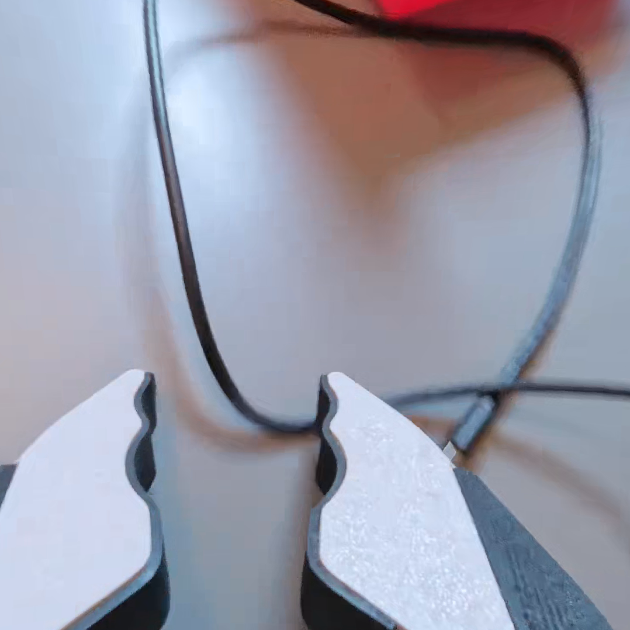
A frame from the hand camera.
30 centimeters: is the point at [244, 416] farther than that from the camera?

Nope

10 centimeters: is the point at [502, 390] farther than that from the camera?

Yep

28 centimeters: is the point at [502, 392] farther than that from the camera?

Nope

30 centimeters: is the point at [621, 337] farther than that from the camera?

Nope

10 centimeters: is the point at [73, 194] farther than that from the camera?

Yep

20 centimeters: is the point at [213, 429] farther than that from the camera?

Nope

